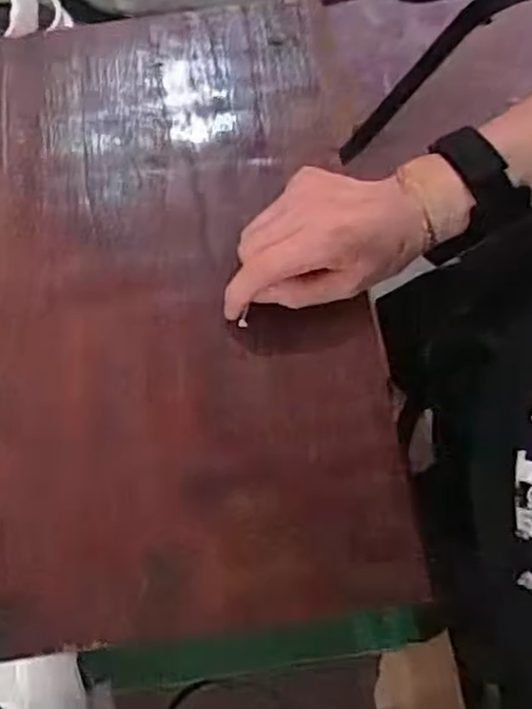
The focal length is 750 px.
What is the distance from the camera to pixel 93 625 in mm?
410

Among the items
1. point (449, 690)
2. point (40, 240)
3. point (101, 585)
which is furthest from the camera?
point (449, 690)

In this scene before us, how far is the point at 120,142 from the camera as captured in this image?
481 millimetres

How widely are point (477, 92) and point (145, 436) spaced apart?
1.381 m

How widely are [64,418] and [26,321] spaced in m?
0.067

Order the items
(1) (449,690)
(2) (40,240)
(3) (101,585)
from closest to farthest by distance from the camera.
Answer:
1. (3) (101,585)
2. (2) (40,240)
3. (1) (449,690)

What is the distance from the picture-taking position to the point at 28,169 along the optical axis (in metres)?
0.475

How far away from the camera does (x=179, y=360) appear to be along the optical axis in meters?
0.453

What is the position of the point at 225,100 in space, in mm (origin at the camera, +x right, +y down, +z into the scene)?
(-28, -171, 499)

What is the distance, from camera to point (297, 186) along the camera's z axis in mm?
441

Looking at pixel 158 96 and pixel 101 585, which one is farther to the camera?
pixel 158 96

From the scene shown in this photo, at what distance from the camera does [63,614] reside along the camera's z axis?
40.6 centimetres

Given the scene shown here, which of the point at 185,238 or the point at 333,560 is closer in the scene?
the point at 333,560

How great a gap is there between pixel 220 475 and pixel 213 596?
0.219 feet

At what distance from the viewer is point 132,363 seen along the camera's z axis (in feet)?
1.477

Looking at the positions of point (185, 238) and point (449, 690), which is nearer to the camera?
point (185, 238)

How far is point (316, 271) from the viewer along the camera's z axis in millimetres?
432

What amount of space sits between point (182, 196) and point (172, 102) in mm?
66

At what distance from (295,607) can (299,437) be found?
0.094 m

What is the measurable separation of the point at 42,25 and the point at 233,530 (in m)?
0.551

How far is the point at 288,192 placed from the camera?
0.440 m

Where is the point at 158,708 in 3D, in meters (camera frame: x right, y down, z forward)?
(-0.097, 0.313, 0.669)

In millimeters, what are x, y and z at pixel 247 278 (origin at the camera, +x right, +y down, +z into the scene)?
(-12, -44, 430)
